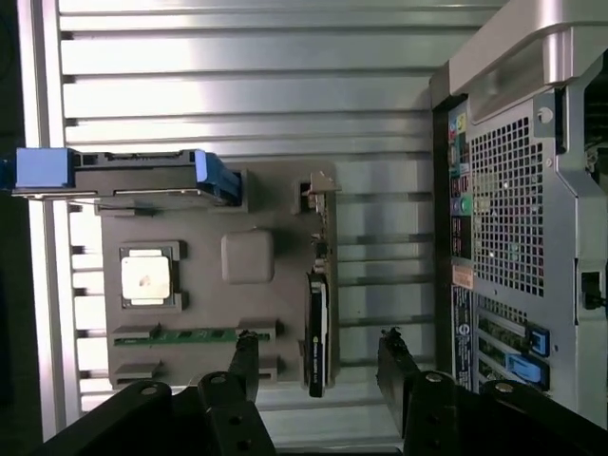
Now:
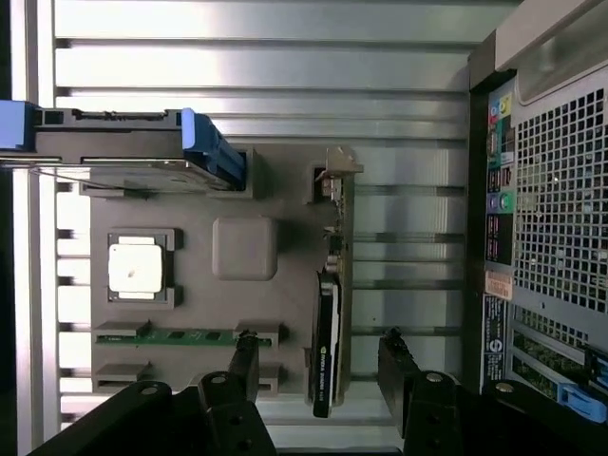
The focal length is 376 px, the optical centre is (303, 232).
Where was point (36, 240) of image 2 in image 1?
[52, 257]
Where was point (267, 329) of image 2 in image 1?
[265, 325]
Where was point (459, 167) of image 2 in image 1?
[426, 176]
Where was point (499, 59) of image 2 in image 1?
[453, 86]
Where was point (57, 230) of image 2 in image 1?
[71, 247]
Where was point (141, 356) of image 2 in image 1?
[154, 356]
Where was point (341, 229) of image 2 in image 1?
[326, 236]
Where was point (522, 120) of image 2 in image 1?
[474, 136]
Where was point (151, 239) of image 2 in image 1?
[159, 251]
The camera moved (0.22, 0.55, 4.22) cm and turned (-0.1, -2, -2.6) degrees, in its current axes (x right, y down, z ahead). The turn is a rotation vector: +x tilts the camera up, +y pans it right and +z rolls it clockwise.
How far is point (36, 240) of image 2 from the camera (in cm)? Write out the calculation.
Same point in image 1: (52, 257)
Lens distortion: small
Corrected for the turn = (52, 257) rotated by (0.1, 2, 2.6) degrees = (70, 245)
Shift in x = 70 - 36 = 34 px
Pixels from centre = 70 - 303 = -233 px
Depth = (focal length * move right - pixels from centre * move ahead) / shift = (376 * 0.22 - (-233) * 4.22) / 34 = (82.72 - (-983.26)) / 34 = 1065.98 / 34 = 31.4 cm
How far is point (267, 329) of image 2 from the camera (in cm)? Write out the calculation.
Same point in image 1: (265, 325)
Lens distortion: small
Corrected for the turn = (265, 325) rotated by (0.1, 2, 2.6) degrees = (274, 323)
Shift in x = 274 - 267 = 7 px, too small to triangulate
Estimated depth ≈ 30.0 cm
